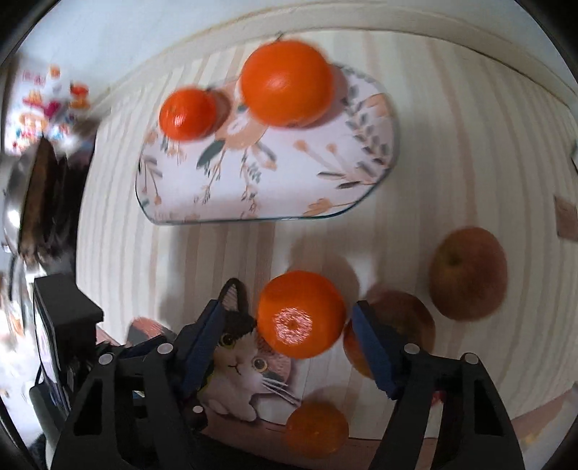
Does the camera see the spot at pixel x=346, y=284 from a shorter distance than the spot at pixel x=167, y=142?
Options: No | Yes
Yes
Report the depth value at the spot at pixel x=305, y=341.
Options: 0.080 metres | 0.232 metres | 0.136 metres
0.136 metres
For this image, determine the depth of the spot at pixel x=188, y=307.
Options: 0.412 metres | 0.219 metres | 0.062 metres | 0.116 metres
0.219 metres
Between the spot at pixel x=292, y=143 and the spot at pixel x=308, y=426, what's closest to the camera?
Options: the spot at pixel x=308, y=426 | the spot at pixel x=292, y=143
the spot at pixel x=308, y=426
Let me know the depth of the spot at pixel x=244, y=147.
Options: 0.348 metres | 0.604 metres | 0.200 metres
0.200 metres
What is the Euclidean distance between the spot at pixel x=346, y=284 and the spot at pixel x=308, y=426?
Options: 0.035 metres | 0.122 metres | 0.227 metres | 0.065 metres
0.122 metres
